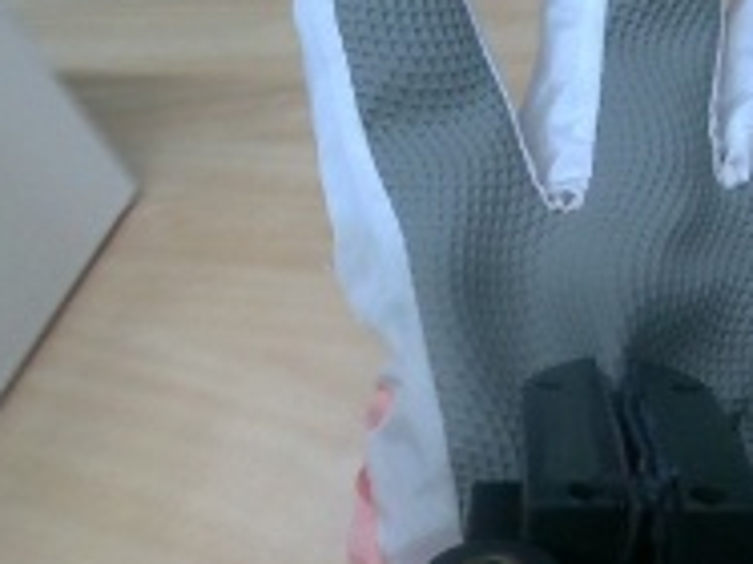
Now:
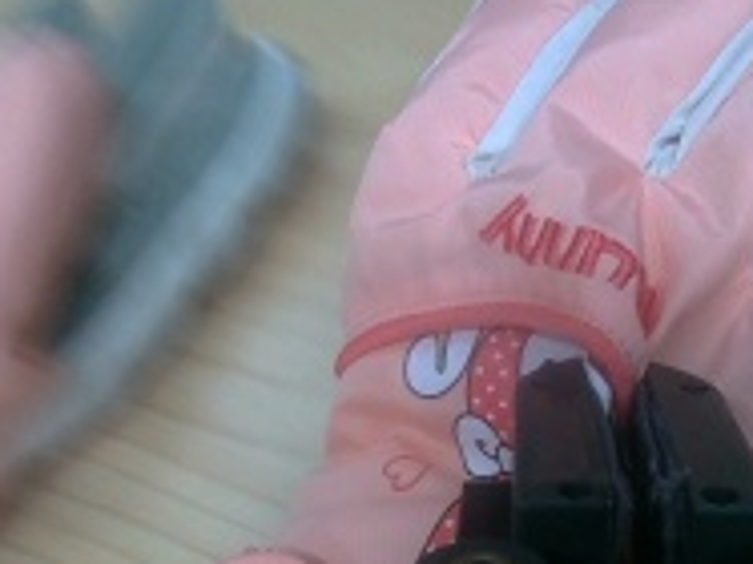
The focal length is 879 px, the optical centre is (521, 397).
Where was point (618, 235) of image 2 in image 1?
out of view
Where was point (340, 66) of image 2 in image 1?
hidden
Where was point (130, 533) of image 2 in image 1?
out of view
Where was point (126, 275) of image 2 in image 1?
out of view
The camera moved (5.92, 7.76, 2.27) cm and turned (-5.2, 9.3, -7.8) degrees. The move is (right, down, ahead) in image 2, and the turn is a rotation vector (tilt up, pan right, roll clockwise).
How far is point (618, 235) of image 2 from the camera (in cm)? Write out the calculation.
Match in image 1: out of view, so can't triangulate
Depth ≈ 11.9 cm
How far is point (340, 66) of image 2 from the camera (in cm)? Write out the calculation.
Match in image 1: hidden, so can't triangulate
Depth ≈ 24.9 cm
